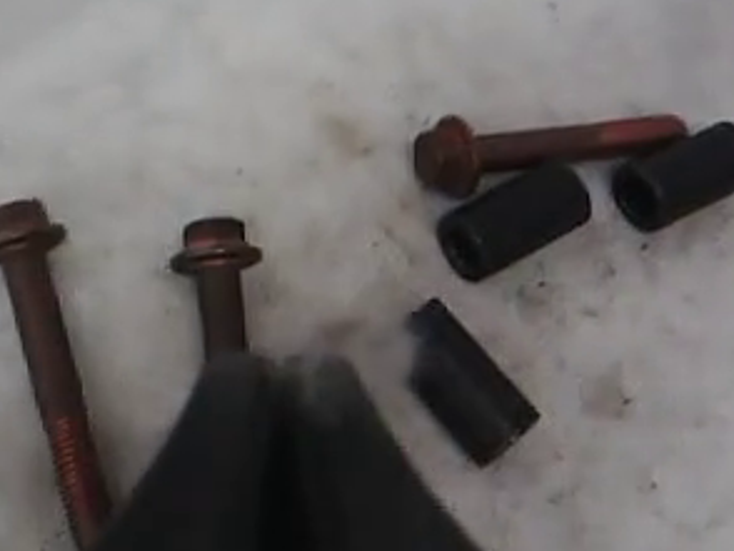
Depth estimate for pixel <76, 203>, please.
25.9 centimeters, roughly.
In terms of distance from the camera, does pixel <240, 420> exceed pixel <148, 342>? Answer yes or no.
no
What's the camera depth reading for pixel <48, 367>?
That's 23.9 centimeters.
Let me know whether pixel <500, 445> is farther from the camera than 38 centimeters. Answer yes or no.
no
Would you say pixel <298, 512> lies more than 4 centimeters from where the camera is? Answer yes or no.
yes
